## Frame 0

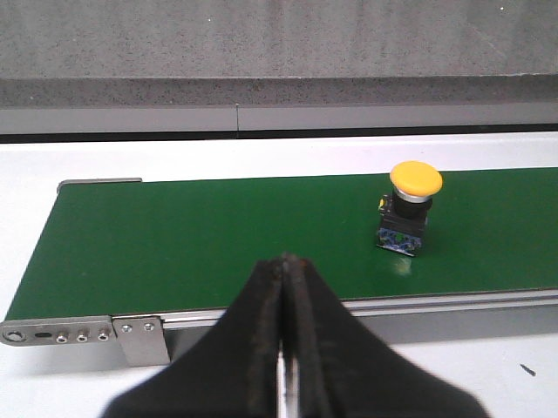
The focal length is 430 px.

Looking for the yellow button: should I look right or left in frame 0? right
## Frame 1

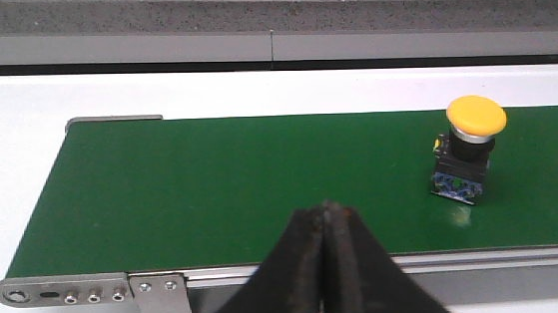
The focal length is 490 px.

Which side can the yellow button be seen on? right
